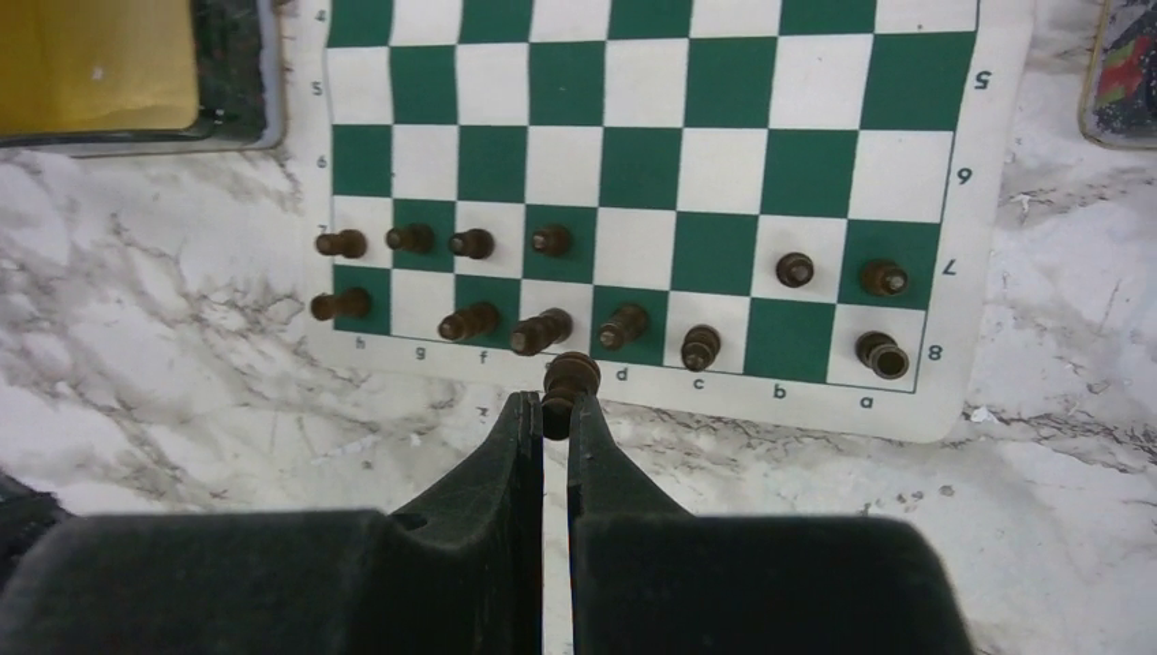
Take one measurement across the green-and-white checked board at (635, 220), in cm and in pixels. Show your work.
Actual size ≈ 32.8 cm
Edge pixels: (311, 220), (992, 220)
Apparent size = 992 - 311 = 681 px
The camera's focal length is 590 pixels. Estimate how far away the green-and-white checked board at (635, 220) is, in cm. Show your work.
Depth = focal length * actual size / apparent size = 590 * 32.8 / 681 = 28.4 cm
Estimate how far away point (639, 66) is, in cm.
26.7
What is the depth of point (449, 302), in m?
0.31
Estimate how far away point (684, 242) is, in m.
0.27
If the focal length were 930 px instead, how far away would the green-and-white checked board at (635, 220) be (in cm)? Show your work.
Depth = focal length * actual size / apparent size = 930 * 32.8 / 681 = 44.8 cm
